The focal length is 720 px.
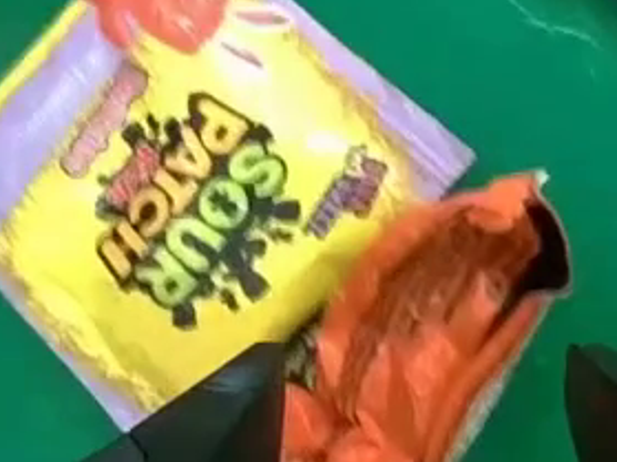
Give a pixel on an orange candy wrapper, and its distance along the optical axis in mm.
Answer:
(412, 343), 125 mm

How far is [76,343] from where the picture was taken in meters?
0.14

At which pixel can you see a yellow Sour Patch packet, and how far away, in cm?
[169,217], 14.1 cm

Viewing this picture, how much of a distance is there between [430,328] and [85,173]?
7.4 centimetres

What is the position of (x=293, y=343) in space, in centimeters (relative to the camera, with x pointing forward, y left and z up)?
(13.6, 0.3, -2.1)

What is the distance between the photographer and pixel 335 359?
4.99 inches

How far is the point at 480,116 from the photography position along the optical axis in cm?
13.7

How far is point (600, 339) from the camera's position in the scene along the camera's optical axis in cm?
12.6

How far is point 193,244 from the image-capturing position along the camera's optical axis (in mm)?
139

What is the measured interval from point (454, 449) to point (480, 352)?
17mm

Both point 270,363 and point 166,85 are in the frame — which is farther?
point 166,85

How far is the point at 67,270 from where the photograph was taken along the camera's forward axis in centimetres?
14.4

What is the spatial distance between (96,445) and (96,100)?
0.225 ft

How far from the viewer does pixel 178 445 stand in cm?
7.1

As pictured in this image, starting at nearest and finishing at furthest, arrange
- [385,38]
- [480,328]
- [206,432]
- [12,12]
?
[206,432]
[480,328]
[385,38]
[12,12]

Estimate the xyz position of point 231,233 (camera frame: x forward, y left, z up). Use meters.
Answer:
(0.138, 0.014, -0.001)

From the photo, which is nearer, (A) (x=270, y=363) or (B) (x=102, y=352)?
(A) (x=270, y=363)

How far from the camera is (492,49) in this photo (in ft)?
0.45

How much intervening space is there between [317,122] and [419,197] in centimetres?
2.4
